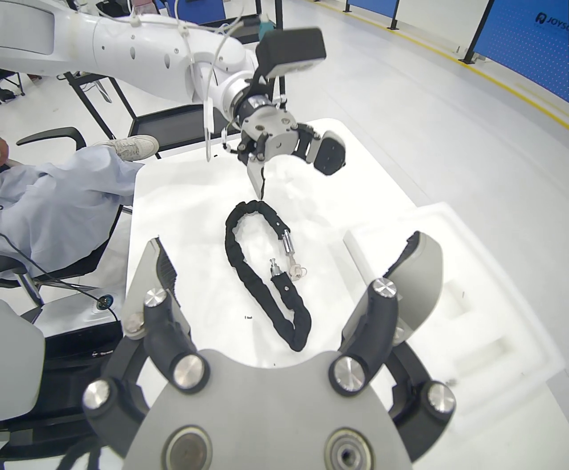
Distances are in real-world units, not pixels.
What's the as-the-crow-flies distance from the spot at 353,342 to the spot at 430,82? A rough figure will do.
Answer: 123 inches.
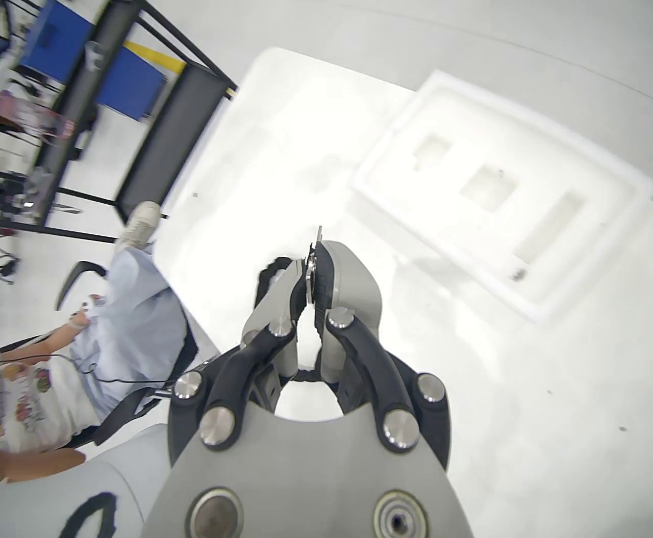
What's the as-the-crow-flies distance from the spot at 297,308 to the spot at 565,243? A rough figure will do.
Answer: 13 inches.
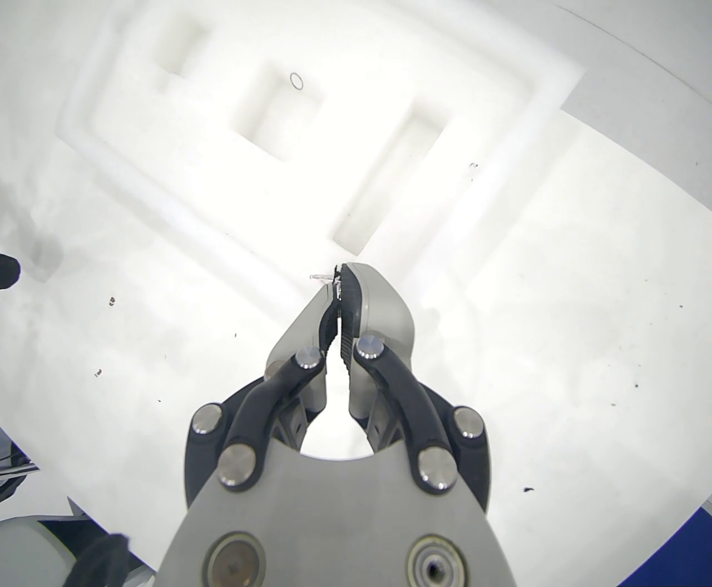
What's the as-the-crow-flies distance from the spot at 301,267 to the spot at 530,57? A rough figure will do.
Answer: 7 inches.
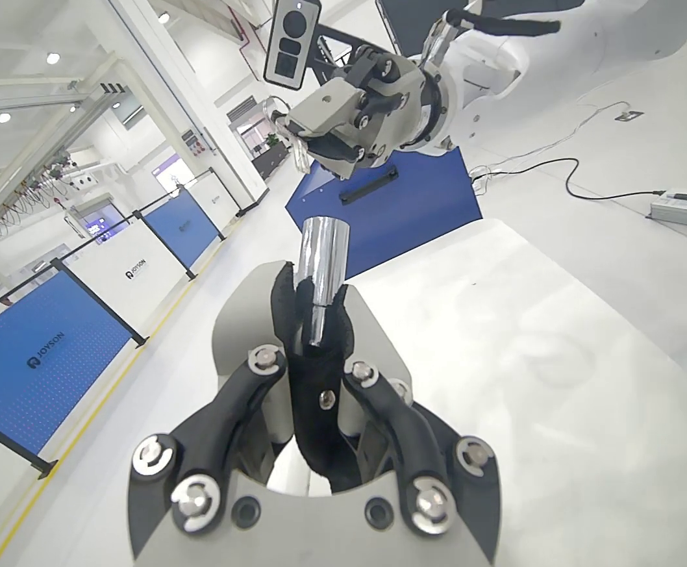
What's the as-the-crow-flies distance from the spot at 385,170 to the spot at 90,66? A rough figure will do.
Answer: 272 inches.
